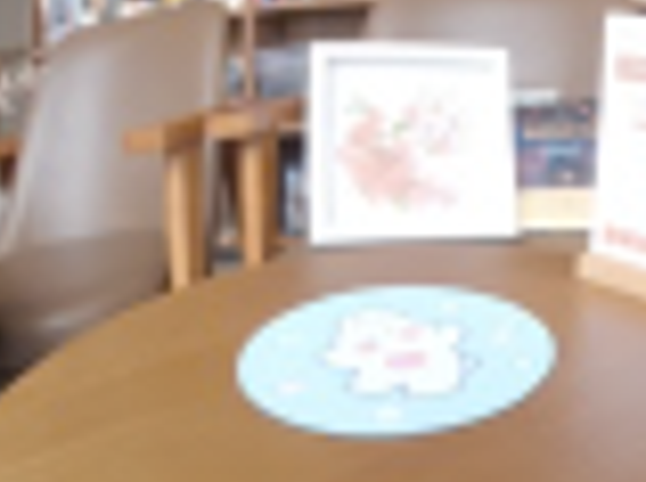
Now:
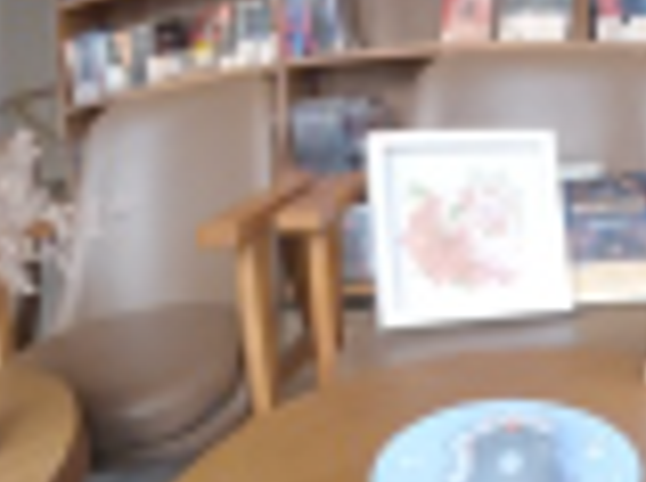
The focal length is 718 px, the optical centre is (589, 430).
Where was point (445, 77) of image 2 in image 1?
[401, 0]
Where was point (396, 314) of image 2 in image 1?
[326, 230]
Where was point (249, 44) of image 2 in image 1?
out of view
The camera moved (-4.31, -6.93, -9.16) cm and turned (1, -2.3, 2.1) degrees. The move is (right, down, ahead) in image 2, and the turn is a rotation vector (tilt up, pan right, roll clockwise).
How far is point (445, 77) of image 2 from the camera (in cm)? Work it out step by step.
In image 1: (401, 0)
Lens distortion: too large to triangulate
Depth by eye ≈ 111.8 cm
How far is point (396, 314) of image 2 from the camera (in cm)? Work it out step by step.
In image 1: (326, 230)
Lens distortion: too large to triangulate
Depth by eye ≈ 97.3 cm
